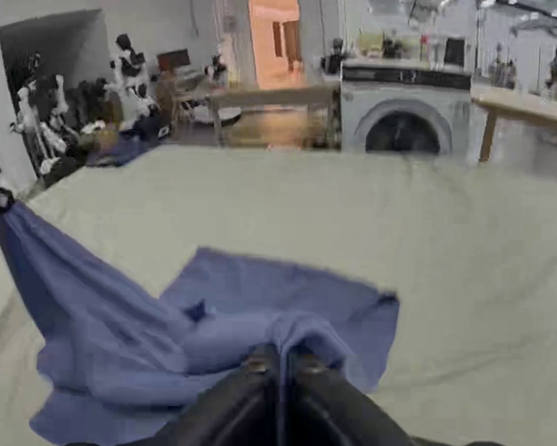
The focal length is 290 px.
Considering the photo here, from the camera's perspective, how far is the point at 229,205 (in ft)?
2.254

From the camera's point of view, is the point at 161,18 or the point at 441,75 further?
the point at 161,18

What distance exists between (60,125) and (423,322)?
348.5cm

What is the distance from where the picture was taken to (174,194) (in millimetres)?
773

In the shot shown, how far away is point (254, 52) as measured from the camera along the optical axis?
588.1 cm

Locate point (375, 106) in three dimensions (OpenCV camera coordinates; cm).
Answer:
(43.0, -51.9, 117.1)

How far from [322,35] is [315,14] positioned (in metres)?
0.470

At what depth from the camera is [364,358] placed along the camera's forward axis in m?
0.322

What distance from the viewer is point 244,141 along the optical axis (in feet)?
5.389

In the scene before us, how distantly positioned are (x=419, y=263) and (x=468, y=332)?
6.02 inches

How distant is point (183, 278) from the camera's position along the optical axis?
0.474 m

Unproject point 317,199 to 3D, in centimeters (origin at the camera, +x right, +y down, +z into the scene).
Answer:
(9.2, -5.6, 67.3)

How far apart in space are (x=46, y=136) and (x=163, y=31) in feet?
12.248

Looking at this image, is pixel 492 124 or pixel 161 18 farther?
pixel 161 18

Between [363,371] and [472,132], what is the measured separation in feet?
4.069

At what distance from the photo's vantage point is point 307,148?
1.601m

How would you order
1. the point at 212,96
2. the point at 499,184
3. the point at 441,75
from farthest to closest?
the point at 212,96 > the point at 441,75 > the point at 499,184

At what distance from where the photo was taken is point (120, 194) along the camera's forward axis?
0.810 meters

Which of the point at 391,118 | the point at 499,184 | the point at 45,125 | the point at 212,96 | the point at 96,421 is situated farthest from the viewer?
the point at 45,125

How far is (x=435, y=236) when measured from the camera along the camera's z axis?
19.95 inches

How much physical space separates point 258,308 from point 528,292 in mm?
448

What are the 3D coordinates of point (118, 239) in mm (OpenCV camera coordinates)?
(-368, 37, 601)

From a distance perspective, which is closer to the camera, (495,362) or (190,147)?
(495,362)
